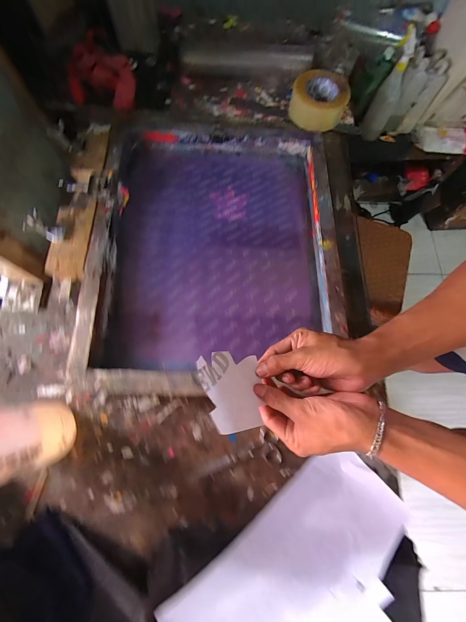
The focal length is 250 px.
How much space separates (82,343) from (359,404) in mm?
396

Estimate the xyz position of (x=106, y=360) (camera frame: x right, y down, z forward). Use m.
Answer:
(-0.203, 0.079, 0.405)

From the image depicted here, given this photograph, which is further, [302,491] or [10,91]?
[10,91]

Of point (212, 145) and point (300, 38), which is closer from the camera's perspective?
point (212, 145)

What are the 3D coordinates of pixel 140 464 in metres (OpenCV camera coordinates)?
(-0.144, 0.237, 0.390)

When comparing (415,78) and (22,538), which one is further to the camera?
(415,78)

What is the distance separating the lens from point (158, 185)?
20.64 inches

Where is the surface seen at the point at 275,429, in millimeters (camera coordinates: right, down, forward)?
(47, 133, 283)

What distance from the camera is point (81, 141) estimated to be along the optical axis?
18.77 inches

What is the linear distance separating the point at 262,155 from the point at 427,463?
59.7 centimetres

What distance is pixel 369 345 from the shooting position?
0.892 ft

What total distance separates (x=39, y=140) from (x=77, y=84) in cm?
13.9

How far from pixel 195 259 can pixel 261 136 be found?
30.7cm

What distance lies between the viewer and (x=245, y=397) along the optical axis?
0.28 m

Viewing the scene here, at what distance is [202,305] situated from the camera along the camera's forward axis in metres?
0.47

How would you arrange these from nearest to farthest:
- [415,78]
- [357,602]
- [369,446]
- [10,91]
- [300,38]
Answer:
[369,446], [357,602], [10,91], [300,38], [415,78]

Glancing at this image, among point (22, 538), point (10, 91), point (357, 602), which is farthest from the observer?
point (10, 91)

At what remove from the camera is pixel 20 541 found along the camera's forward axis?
35.0 cm

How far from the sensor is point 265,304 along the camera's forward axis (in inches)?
18.94

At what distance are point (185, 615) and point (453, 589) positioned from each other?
3.861 feet

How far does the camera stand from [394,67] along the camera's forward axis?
2.801 feet

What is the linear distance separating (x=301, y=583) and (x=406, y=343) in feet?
1.04

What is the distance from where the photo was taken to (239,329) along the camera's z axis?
461mm
